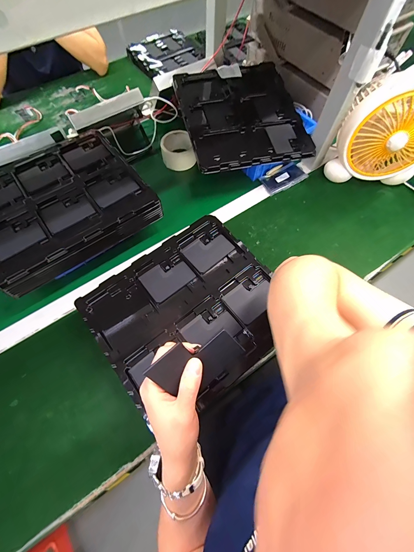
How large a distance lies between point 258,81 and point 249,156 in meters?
0.27

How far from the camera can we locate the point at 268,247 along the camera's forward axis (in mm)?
590

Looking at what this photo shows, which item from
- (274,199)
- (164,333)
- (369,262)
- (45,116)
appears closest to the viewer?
(164,333)

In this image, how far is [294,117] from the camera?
2.056 ft

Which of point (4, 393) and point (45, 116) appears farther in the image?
point (45, 116)

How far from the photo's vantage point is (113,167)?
546 millimetres

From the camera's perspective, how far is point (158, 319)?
446 mm

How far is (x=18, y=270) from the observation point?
42.8 cm

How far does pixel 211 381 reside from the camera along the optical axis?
39.7cm

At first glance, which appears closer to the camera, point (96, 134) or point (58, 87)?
point (96, 134)

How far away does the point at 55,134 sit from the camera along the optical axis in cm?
59.1

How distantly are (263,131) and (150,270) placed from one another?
0.44 metres

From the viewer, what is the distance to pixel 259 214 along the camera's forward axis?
2.047 feet

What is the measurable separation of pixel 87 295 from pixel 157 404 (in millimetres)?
277

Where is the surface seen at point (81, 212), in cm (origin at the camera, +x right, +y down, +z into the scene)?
(-24.4, -12.4, 49.5)

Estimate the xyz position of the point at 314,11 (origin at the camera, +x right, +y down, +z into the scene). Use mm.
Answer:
(252, -621, 598)

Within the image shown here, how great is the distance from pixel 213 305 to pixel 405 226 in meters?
0.53

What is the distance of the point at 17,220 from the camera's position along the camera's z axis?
47.9 centimetres

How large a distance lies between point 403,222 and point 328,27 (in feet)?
1.61

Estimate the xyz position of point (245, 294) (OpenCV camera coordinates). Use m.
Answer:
(0.071, 0.034, 0.467)

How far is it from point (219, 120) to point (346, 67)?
0.894ft

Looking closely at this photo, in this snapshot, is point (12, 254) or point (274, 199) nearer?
point (12, 254)

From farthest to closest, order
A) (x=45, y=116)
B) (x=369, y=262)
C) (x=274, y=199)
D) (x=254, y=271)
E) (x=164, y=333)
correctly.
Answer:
1. (x=45, y=116)
2. (x=274, y=199)
3. (x=369, y=262)
4. (x=254, y=271)
5. (x=164, y=333)
